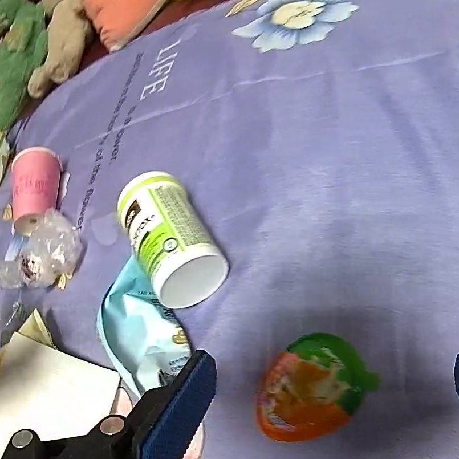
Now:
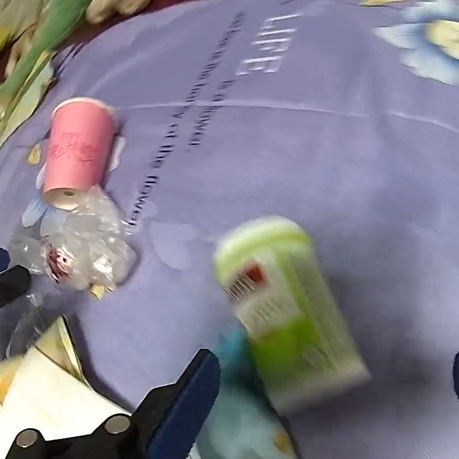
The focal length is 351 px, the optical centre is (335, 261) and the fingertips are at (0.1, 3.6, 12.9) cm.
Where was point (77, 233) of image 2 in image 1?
[39, 240]
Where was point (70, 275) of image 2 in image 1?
[38, 274]
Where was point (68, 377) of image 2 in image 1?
[42, 347]
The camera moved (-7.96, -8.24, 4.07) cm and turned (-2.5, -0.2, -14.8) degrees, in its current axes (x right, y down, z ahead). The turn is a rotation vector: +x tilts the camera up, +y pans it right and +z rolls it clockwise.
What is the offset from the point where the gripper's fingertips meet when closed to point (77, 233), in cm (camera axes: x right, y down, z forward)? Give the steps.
Match in image 1: (39, 240)
Lens distortion: too large to triangulate
Depth ≈ 20.8 cm
Right of the camera ≈ -19.2 cm
Down from the camera ≈ -2.1 cm
From the fingertips = (right, down, depth) - fingertips = (-19.2, -2.1, 20.8) - (0.1, 3.6, 12.9) = (-19.3, -5.7, 7.9) cm
Between the fingers? no
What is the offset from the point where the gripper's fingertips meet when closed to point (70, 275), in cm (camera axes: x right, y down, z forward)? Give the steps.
Match in image 1: (38, 274)
Lens distortion: too large to triangulate
Depth ≈ 20.7 cm
Right of the camera ≈ -19.8 cm
Down from the camera ≈ 1.0 cm
From the fingertips = (right, down, depth) - fingertips = (-19.8, 1.0, 20.7) - (0.1, 3.6, 12.9) = (-19.9, -2.6, 7.8) cm
Between the fingers? no
